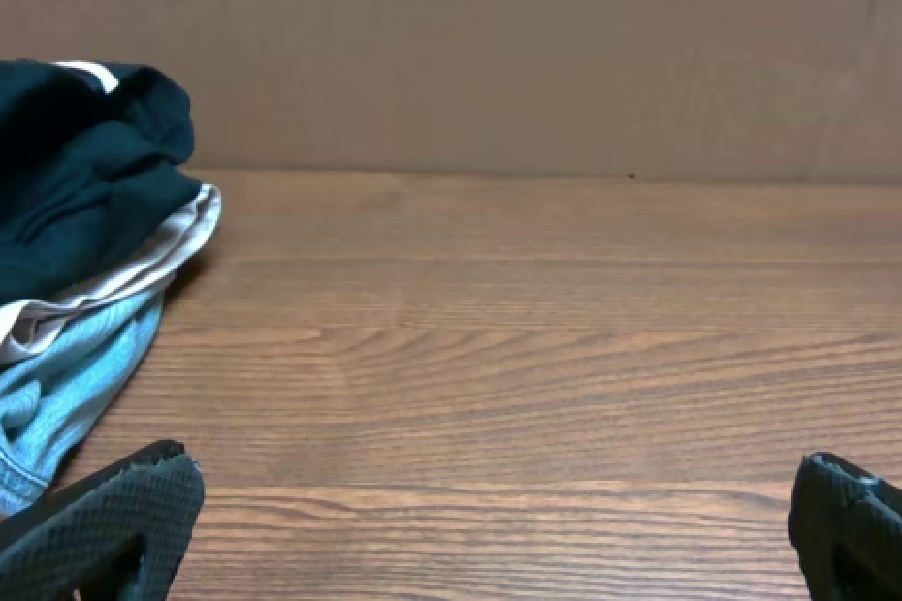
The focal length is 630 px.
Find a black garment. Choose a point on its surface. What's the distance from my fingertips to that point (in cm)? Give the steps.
Where the fingertips would meet: at (489, 476), depth ≈ 9.5 cm
Black garment: at (32, 183), depth ≈ 31.1 cm
Ahead = object depth − fingertip depth = 31.1 − 9.5 = 21.6 cm
Right of the fingertips ≈ -23.0 cm
Down from the fingertips ≈ -6.9 cm
Straight-line distance = √(ahead² + right² + down²) = √(21.6² + (-23.0)² + (-6.9)²) = 32.3 cm
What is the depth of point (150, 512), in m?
0.083
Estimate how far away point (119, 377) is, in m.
0.334
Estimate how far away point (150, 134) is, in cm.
41.4
